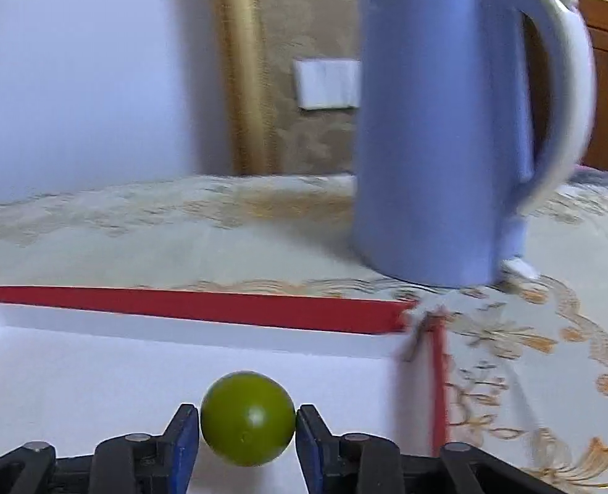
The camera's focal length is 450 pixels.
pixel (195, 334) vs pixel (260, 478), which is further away pixel (195, 334)
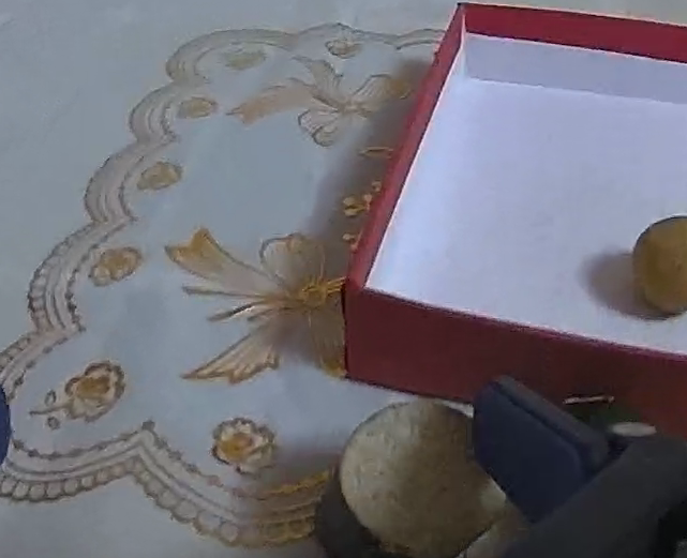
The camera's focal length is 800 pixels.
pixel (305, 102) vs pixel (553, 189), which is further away pixel (305, 102)
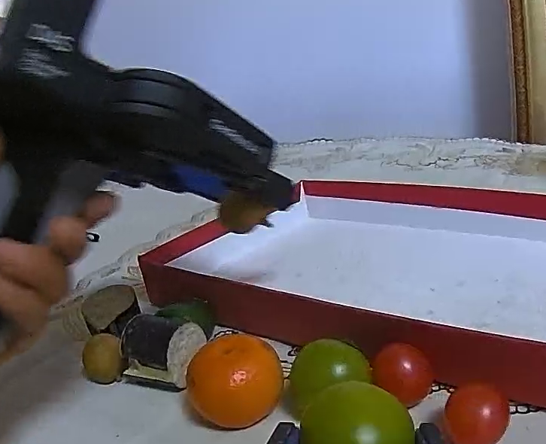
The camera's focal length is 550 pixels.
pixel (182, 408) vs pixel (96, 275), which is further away pixel (96, 275)
